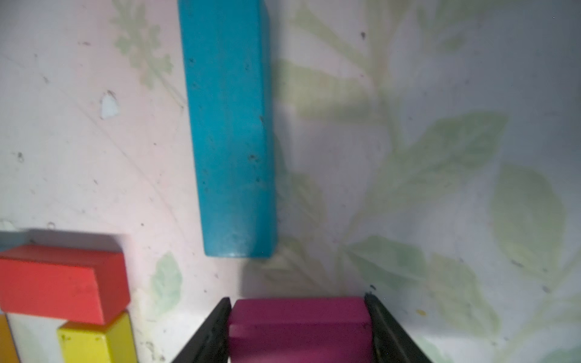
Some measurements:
From the camera, how far is the surface at [118, 308]?
=> about 10.5cm
From where this photo was taken, how far away is the surface at [526, 279]?
=> about 8.6cm
Give an estimate of the distance between the surface at [92, 220] and the surface at [359, 185].
=> about 13.6cm
Which is closest to the camera between the surface at [92, 220] and the surface at [344, 25]?
=> the surface at [344, 25]
